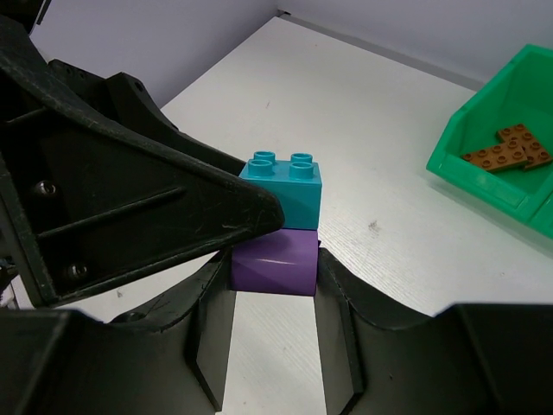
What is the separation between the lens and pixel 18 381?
30 millimetres

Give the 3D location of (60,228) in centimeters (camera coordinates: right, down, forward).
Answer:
(-7.2, 0.8, 11.4)

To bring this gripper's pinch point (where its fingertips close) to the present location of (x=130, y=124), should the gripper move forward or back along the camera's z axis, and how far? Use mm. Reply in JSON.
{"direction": "forward", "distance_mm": 39}

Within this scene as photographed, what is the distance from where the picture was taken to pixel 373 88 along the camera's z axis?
54.3 cm

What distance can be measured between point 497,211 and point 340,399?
15.49 inches

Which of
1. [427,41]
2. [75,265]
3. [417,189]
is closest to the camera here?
[75,265]

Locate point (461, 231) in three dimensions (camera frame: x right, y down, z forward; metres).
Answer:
(0.215, 0.029, 0.387)

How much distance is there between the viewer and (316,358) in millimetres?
360

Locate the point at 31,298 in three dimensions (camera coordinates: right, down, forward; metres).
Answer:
(-0.080, 0.031, 0.111)

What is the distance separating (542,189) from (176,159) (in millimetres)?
365

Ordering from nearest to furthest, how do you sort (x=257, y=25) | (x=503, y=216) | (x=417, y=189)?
(x=503, y=216) < (x=417, y=189) < (x=257, y=25)

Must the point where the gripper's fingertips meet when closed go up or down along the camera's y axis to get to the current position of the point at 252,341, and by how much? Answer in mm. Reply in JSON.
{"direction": "down", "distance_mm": 134}

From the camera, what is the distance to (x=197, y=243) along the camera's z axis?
0.397 feet

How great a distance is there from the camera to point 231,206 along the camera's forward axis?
11.9cm

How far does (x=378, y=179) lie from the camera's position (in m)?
0.452

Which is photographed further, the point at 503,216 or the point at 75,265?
the point at 503,216

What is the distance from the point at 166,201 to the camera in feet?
0.390

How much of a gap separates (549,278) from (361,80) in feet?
1.248

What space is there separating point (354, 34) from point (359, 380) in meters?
0.693

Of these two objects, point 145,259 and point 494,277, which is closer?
point 145,259

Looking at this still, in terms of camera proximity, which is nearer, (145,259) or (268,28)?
(145,259)

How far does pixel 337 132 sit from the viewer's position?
514 mm

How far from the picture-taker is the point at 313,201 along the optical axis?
13.0cm

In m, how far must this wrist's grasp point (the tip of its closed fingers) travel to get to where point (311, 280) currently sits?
0.030

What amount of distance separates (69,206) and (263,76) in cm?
57.4

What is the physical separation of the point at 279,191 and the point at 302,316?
29.0 cm

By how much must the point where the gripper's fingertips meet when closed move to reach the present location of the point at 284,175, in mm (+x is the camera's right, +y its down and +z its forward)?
(4, -33, -14)
